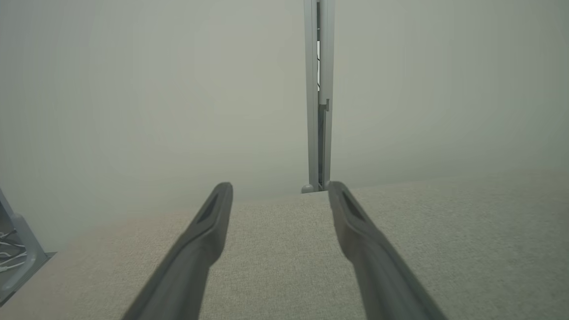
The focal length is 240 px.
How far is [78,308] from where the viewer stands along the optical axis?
26.0 centimetres

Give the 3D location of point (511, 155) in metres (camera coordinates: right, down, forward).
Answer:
(0.768, -0.016, 0.791)

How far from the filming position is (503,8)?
0.628 meters

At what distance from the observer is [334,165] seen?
0.773 metres

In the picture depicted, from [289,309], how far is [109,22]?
0.729 m

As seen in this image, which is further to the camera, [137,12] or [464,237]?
[137,12]

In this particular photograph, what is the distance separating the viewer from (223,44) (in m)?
0.617

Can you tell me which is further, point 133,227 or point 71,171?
point 71,171

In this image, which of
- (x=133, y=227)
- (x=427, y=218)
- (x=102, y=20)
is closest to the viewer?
(x=427, y=218)

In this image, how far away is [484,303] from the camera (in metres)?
0.222

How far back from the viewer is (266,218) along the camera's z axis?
0.403 metres

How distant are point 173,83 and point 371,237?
687mm

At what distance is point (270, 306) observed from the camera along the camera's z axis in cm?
24.1

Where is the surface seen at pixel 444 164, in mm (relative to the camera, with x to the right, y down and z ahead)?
(531, 16, 791)

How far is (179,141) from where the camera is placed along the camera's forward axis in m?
0.695

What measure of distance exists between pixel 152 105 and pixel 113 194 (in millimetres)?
322

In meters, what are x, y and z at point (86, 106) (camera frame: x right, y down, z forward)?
(-0.533, -0.145, 0.641)

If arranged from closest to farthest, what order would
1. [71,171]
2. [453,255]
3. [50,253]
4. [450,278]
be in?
[450,278] < [453,255] < [71,171] < [50,253]

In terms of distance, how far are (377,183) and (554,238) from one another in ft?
1.686

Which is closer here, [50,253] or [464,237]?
[464,237]

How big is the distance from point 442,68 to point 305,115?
406mm

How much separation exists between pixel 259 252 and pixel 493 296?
26.1cm

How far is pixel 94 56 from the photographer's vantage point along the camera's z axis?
1.970 feet
